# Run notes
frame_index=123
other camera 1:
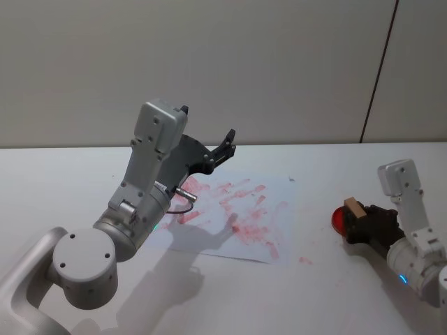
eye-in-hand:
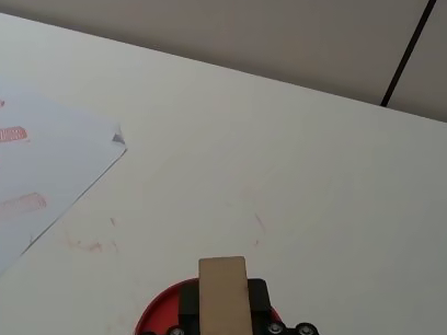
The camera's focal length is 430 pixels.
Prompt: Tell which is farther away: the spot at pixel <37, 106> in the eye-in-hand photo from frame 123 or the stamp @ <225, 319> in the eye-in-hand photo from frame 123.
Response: the spot at pixel <37, 106> in the eye-in-hand photo from frame 123

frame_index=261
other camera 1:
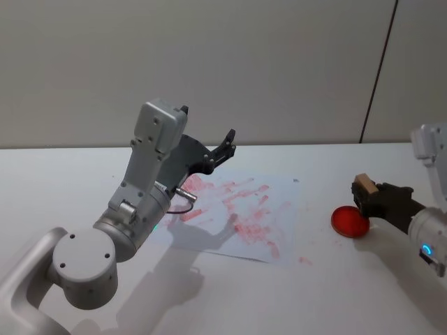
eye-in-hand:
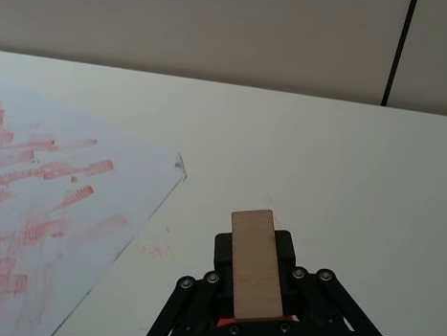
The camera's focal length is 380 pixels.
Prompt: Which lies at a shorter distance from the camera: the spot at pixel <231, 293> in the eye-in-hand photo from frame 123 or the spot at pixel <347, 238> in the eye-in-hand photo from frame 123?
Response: the spot at pixel <231, 293> in the eye-in-hand photo from frame 123

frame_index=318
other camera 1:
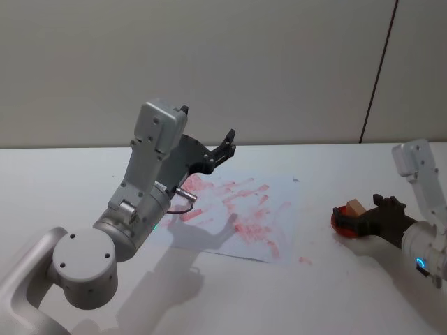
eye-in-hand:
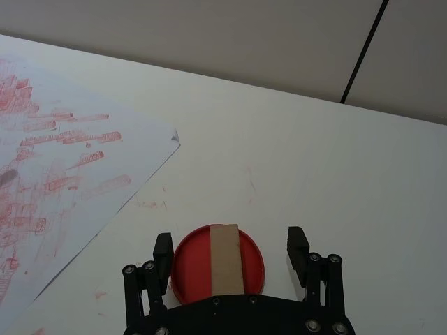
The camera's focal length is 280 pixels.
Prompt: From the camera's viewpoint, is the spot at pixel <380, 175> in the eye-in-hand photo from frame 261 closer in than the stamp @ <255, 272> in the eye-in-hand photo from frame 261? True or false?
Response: false

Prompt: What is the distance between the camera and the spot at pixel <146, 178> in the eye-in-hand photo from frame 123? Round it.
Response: approx. 10 inches

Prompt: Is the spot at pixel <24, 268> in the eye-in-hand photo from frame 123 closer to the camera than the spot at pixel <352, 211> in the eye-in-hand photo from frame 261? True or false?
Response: true

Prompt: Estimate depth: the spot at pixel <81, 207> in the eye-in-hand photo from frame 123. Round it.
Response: approx. 9 inches

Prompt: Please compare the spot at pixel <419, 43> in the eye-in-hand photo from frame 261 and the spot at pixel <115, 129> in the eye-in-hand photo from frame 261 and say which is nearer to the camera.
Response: the spot at pixel <419, 43> in the eye-in-hand photo from frame 261

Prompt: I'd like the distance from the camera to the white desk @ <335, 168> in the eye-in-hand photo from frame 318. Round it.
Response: approx. 10 inches

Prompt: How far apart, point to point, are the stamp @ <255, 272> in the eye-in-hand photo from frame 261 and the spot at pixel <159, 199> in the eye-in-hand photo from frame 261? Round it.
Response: approx. 6 inches

